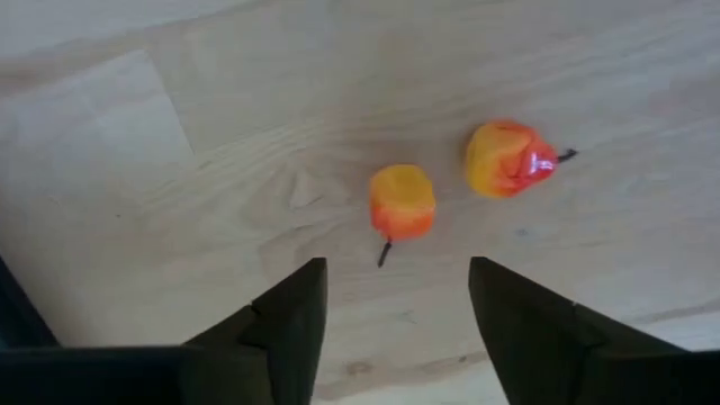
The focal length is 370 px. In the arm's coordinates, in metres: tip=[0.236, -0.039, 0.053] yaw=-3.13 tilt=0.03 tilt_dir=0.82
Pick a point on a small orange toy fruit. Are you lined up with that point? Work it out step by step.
Small orange toy fruit: at (511, 159)
Where the gripper would land: (389, 212)
Error right in the image ≈ 0.045 m
Error up in the image ≈ 0.023 m
Image right, in the arm's axes = (cos(yaw), sin(yaw)) = (cos(-3.13), sin(-3.13)) = (-1.000, -0.012)
Image up, in the arm's axes = (-sin(yaw), cos(yaw)) = (0.012, -1.000)
Move = error right * image right + error up * image up = 0.045 * (-1.000, -0.012) + 0.023 * (0.012, -1.000) = (-0.045, -0.024) m
Target = tip + move = (0.236, -0.039) + (-0.045, -0.024) = (0.191, -0.063) m
Length of the move = sqrt((-0.045)^2 + (-0.024)^2) = 0.051 m
Lined up (within 0.02 m)? 0.051 >= 0.02, so no
